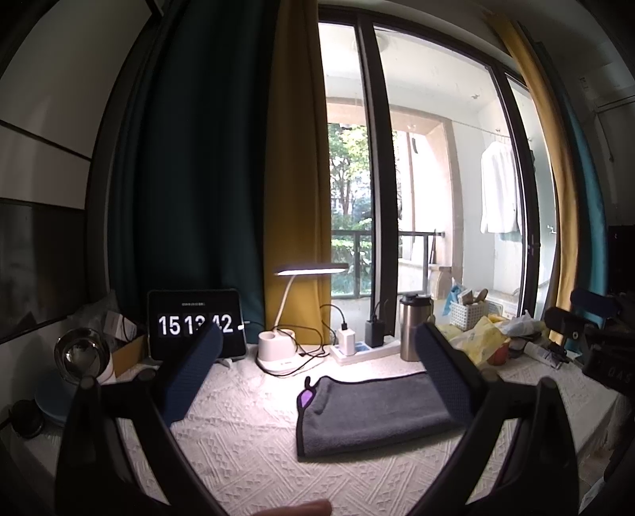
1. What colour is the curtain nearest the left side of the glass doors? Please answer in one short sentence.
It is mustard yellow.
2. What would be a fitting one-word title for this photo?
Tabletop
3. Work out how far pixel x=216, y=148 is from the camera's viewpoint. Tell me briefly.
It's roughly 54.7 cm from the lens.
4. Which is the more distant of pixel x=469, y=239 and the grey towel located at x=373, y=413? Tell me briefly.
Pixel x=469, y=239 is further away.
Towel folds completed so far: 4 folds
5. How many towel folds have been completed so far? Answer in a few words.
4 folds
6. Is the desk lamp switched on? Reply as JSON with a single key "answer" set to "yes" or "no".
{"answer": "yes"}
7. Estimate how far from the lens pixel x=180, y=222 is. Tell me briefly.
About 56.4 cm.
